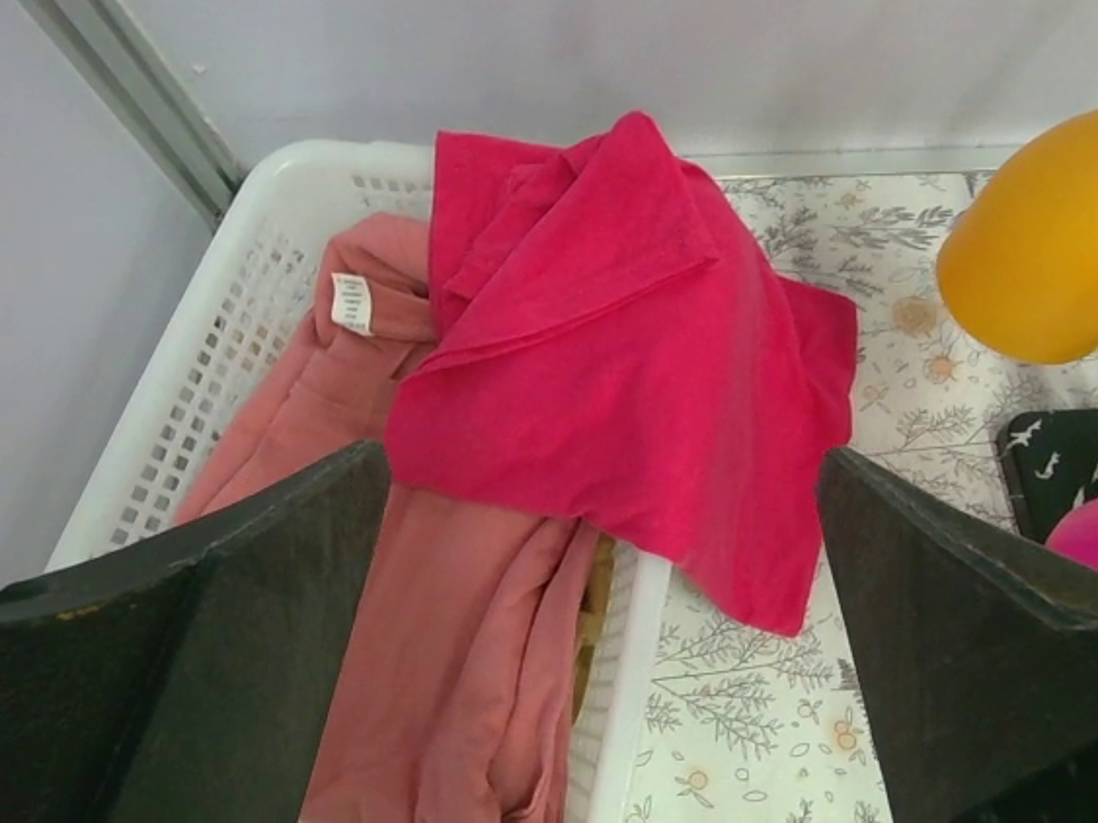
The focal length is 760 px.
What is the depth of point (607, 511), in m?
0.337
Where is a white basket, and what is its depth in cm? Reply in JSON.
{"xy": [248, 295], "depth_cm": 41.2}
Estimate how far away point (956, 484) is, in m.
0.437
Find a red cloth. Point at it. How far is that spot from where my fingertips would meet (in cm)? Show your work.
Where the fingertips would meet: at (591, 460), depth: about 14.9 cm
Red cloth: at (630, 379), depth: about 35.0 cm
Forward = object depth - fingertip depth = 35.0 - 14.9 = 20.1 cm
Right of the fingertips: about 1.3 cm
Down from the fingertips: about -1.2 cm
Straight-line distance = sqrt(forward^2 + right^2 + down^2) = sqrt(20.1^2 + 1.3^2 + (-1.2)^2) = 20.2 cm
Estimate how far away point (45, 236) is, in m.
0.406
